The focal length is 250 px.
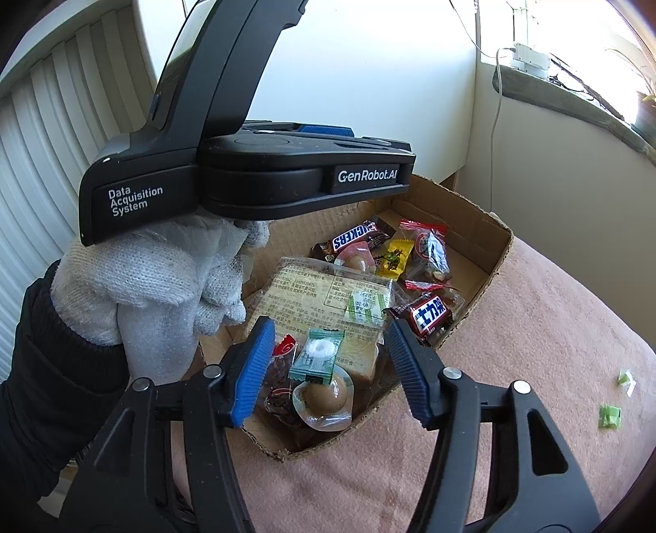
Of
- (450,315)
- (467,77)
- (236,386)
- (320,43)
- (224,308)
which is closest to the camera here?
(236,386)

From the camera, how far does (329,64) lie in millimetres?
231

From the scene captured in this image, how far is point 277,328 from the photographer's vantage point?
177 mm

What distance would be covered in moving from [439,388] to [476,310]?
0.171m

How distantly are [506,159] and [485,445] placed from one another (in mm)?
631

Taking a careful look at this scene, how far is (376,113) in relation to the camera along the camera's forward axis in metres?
0.321

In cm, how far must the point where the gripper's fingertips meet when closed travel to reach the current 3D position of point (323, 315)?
4.8

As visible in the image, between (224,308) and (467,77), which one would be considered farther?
(467,77)

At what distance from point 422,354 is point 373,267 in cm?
15.0

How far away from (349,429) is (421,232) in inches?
7.18

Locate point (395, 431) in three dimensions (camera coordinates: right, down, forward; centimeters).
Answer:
(4.8, 12.5, 14.7)

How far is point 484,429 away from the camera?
0.134 m

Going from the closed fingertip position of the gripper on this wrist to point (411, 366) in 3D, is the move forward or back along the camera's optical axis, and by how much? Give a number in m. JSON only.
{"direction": "back", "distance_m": 0.047}

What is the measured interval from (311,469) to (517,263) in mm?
285

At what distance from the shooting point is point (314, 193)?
71 mm

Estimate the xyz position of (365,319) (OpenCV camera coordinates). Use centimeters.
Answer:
(2.4, 4.1, 16.8)

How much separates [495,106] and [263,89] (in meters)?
0.561

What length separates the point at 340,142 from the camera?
0.080 meters

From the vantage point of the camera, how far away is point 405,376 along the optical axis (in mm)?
85

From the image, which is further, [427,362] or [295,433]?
[295,433]

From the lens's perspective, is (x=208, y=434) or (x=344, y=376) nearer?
(x=208, y=434)

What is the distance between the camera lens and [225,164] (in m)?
0.055

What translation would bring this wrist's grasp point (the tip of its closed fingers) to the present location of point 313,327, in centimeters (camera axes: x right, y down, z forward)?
(-1.2, 1.2, 4.4)

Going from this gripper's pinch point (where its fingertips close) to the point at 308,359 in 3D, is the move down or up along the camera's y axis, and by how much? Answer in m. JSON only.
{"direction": "down", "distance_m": 0.024}

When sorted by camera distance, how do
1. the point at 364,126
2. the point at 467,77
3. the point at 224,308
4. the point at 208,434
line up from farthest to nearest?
the point at 467,77 → the point at 364,126 → the point at 224,308 → the point at 208,434

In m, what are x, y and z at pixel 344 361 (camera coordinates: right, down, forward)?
(0.010, 0.067, 0.156)

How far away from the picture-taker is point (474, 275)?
227mm
